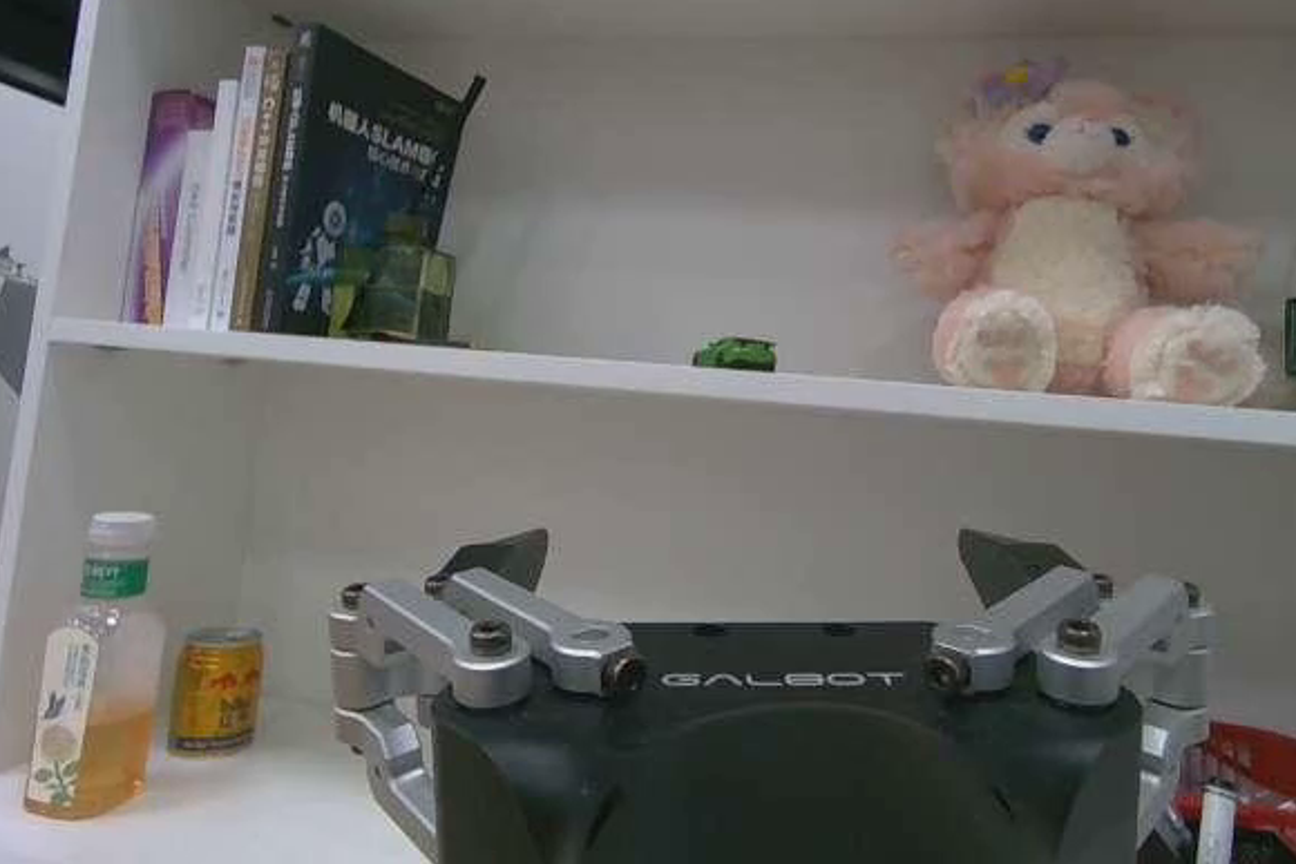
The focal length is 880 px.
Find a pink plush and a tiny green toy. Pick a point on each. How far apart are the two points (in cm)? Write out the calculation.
Pink plush: pixel (1066, 277), depth ≈ 59.7 cm
Tiny green toy: pixel (734, 353), depth ≈ 57.4 cm
Gap across the image ≈ 23.3 cm
Depth gap = 59.7 - 57.4 = 2.3 cm
Distance = √(gap across the image² + depth gap²) = √(23.3² + 2.3²) = 23.4 cm
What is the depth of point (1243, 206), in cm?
71.0
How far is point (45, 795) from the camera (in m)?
0.601
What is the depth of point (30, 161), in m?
3.883
